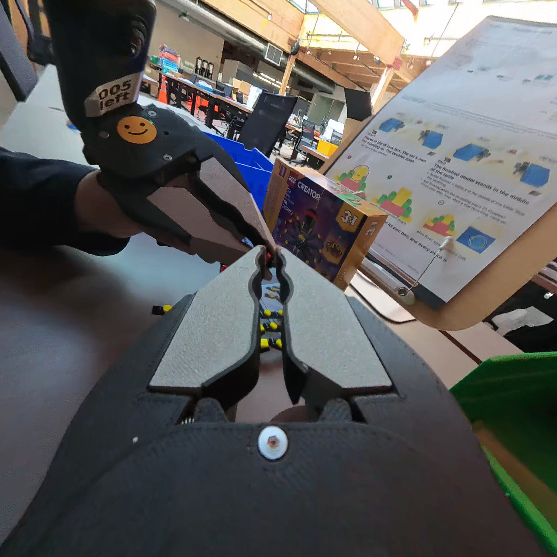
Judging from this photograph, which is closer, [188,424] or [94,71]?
[188,424]

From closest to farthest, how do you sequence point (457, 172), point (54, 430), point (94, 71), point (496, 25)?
point (94, 71) → point (54, 430) → point (457, 172) → point (496, 25)

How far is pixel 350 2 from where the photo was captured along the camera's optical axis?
182.51 inches

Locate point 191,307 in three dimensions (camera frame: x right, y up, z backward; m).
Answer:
(-0.031, -0.010, -0.089)

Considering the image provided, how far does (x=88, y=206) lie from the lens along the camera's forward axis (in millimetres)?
216

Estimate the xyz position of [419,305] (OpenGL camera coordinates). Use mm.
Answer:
(180, -33, -327)

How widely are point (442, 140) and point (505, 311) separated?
1809mm

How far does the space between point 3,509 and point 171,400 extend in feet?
0.49

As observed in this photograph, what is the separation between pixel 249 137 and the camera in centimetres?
164.6

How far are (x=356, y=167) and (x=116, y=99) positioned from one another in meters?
0.37

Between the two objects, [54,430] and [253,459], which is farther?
[54,430]

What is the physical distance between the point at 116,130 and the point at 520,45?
589 mm

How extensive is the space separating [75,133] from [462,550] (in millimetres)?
813

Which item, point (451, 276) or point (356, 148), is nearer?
point (451, 276)

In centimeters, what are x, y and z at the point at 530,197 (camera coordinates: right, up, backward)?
(29.4, 9.6, -29.8)

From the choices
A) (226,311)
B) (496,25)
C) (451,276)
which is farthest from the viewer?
(496,25)

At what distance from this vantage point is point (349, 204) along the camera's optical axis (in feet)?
0.99

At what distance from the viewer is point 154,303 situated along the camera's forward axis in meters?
0.26

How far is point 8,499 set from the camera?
0.12 meters

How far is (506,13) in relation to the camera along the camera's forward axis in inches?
183.32

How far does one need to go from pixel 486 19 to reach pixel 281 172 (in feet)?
1.48

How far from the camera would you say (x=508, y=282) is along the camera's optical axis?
0.952 feet

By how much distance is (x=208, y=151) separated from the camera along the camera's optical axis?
0.19 m
